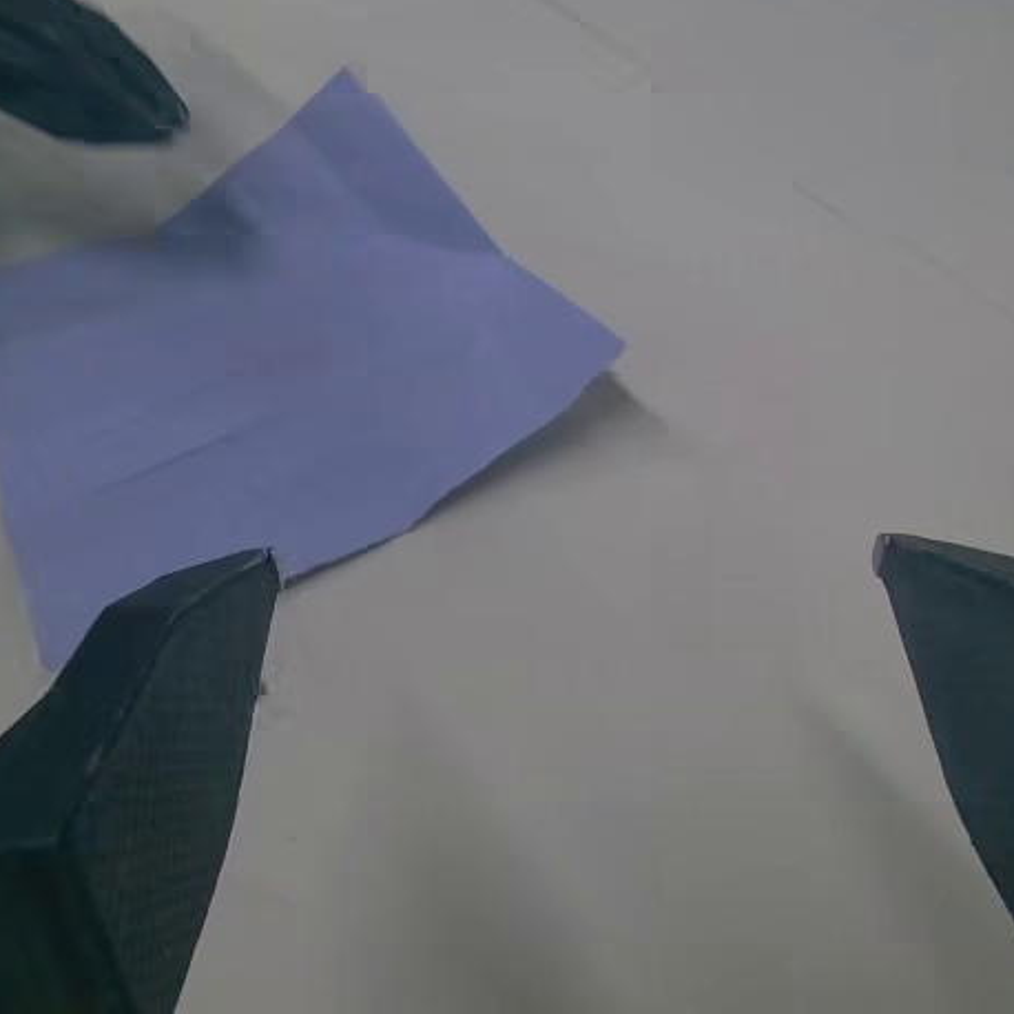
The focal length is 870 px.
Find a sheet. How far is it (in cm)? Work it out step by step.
Pixel: (264, 392)
Edge pixels: (1, 497), (493, 239)
Apparent span = sqrt((493 - 1)^2 + (497 - 239)^2) = 556 px
True span ≈ 13.8 cm
Distance = focal length * true span / apparent span = 870 * 13.8 / 556 = 21.6 cm
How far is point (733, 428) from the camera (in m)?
0.199
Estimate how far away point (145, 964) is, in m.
0.064
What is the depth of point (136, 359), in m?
0.215
